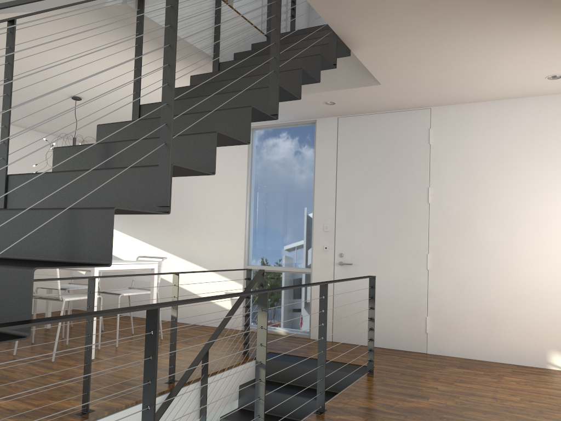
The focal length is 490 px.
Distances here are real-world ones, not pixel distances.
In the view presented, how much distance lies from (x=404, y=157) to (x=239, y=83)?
2.24 meters

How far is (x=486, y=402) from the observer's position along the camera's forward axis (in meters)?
2.94

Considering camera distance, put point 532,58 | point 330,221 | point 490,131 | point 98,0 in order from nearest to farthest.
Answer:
point 98,0 → point 532,58 → point 490,131 → point 330,221

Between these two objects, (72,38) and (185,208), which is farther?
(185,208)

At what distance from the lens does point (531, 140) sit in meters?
3.99

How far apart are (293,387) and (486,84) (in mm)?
2765

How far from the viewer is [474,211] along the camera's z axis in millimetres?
4162

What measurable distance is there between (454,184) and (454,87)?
2.78 ft

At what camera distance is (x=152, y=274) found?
2947mm

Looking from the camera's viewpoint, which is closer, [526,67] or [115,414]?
[115,414]

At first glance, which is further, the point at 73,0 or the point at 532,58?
the point at 532,58

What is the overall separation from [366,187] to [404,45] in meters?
1.72

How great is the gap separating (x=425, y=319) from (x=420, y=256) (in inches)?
21.7

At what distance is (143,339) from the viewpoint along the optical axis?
4.53 meters

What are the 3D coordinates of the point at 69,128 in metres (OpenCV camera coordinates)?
(-2.47, -1.11, 5.67)

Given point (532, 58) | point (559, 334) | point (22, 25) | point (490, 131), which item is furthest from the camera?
point (490, 131)

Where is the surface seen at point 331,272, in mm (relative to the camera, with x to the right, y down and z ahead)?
(494, 477, 4732)

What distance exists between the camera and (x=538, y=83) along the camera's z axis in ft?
12.1

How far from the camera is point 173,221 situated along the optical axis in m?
5.66

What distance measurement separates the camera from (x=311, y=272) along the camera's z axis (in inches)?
191

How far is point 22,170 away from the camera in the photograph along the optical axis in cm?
571

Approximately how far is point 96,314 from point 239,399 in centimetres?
269

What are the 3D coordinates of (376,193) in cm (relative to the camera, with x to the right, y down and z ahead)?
(90, -28, 457)
